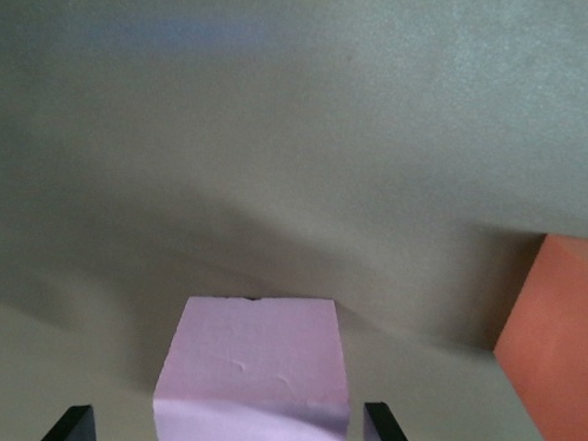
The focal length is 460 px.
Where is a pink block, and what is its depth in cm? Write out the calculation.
Position in the image: (251, 406)
Edge pixels: (153, 408), (348, 410)
Size in pixels = sqrt((348 - 153)^2 + (410 - 408)^2) = 195 px
True size: about 5.8 cm
Distance = focal length * true size / size in pixels = 460 * 5.8 / 195 = 13.7 cm
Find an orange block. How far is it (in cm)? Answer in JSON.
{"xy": [566, 348], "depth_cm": 15.2}
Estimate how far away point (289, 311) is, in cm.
18.0
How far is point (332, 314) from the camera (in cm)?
17.9
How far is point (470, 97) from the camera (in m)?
0.150
